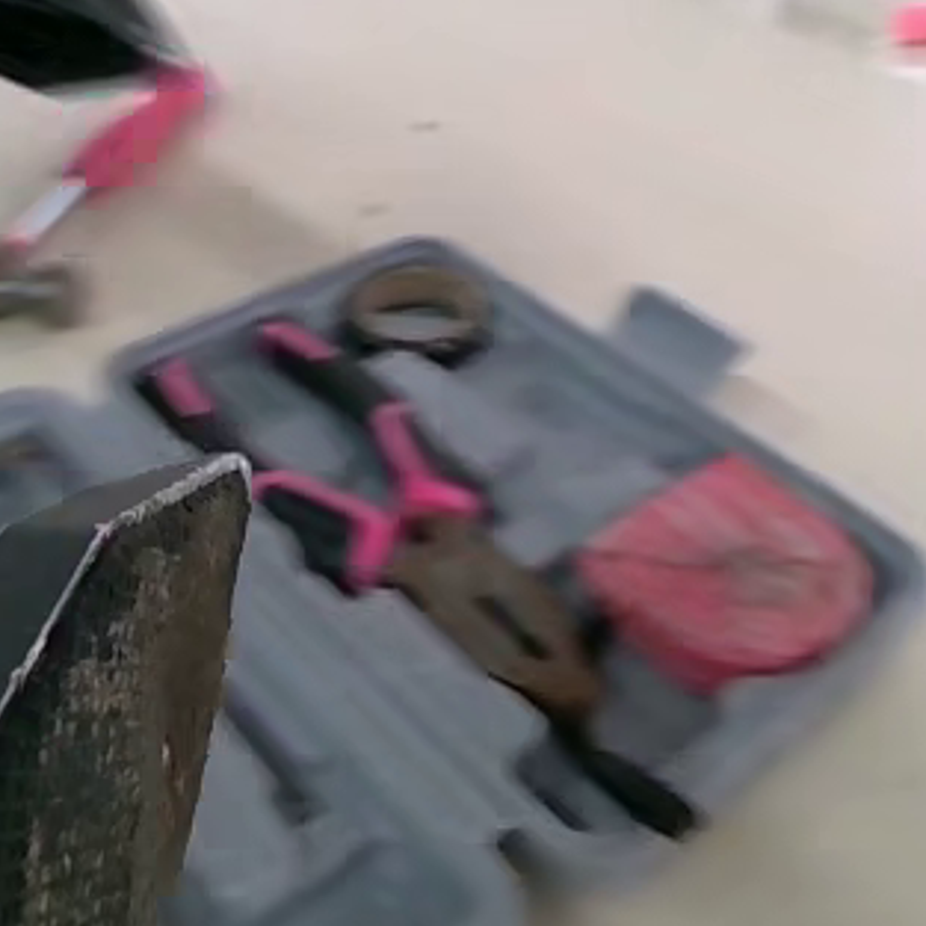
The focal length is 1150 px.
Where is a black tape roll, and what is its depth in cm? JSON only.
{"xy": [433, 312], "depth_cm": 34.9}
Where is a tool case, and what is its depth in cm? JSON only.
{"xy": [389, 809], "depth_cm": 21.6}
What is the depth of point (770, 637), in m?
0.247
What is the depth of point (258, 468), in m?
0.287
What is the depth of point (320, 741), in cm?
22.6
